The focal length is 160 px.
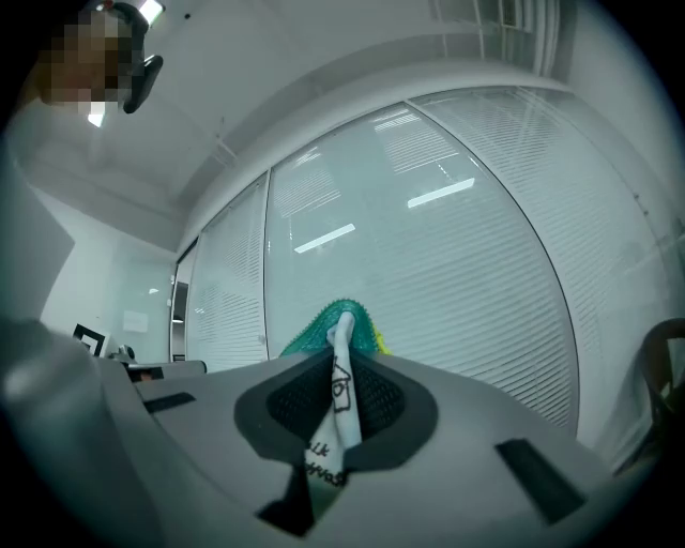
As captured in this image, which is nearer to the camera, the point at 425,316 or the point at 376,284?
the point at 425,316

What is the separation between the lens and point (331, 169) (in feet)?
2.62

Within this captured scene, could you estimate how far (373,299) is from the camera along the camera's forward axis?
525 mm

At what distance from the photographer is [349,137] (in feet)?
2.75

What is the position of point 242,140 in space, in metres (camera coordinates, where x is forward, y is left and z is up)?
(1.493, 1.267, 1.624)

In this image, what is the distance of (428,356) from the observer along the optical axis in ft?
1.34

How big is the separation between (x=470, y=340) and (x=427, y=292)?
0.19 m

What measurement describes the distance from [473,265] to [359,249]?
38.9 cm

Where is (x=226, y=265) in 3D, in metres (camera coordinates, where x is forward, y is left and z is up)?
(0.971, 0.810, 0.032)

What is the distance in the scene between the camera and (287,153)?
102.8 centimetres

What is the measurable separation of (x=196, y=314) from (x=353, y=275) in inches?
53.48

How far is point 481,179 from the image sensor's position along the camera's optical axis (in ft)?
1.50

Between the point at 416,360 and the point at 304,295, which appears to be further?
the point at 304,295

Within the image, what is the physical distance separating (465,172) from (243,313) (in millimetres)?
1212

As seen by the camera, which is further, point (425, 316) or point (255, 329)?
point (255, 329)

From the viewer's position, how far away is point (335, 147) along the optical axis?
0.86 metres

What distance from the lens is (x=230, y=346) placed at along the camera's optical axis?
743 millimetres

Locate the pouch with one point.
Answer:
(315,335)
